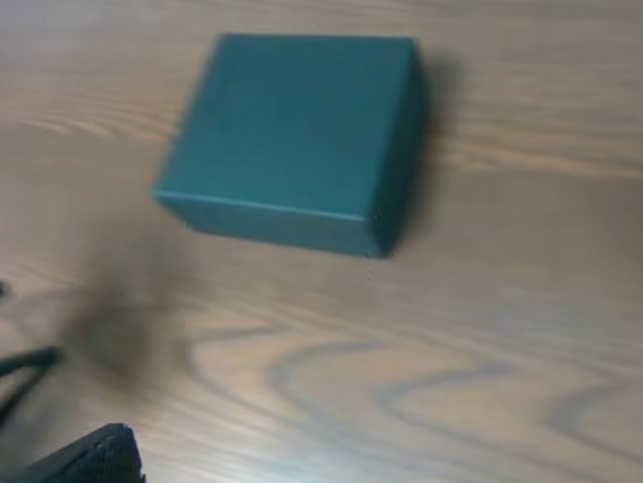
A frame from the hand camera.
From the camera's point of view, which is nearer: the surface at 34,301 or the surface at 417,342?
The surface at 417,342

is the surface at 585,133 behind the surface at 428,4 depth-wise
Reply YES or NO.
NO

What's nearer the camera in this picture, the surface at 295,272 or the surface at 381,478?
The surface at 381,478

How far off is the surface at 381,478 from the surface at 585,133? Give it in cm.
About 35.3 centimeters

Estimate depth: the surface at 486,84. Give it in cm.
About 54.6 centimeters

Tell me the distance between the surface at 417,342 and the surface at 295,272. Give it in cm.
About 13.4 centimeters

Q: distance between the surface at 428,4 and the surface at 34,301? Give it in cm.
About 52.6 centimeters

